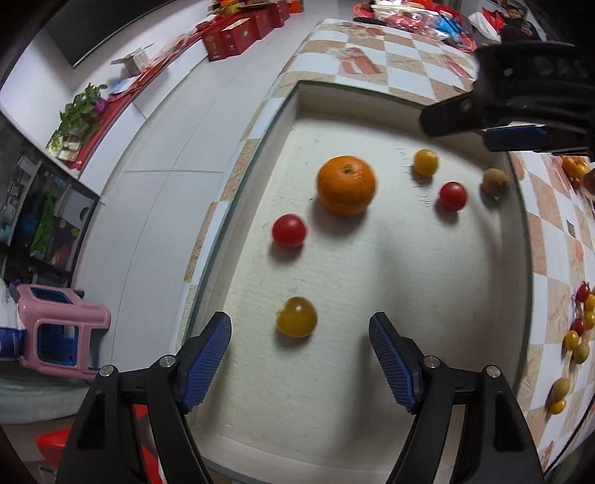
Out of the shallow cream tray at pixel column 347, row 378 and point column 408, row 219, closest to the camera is the shallow cream tray at pixel column 347, row 378.
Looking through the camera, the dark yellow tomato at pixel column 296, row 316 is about 11.6 centimetres away.
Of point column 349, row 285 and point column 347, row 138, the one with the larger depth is point column 347, row 138.
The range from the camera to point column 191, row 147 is 95.0 centimetres.
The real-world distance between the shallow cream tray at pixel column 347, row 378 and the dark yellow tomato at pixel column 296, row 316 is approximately 5.2 centimetres.
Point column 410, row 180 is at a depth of 15.6 centimetres.
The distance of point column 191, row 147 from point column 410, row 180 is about 110.6 centimetres.
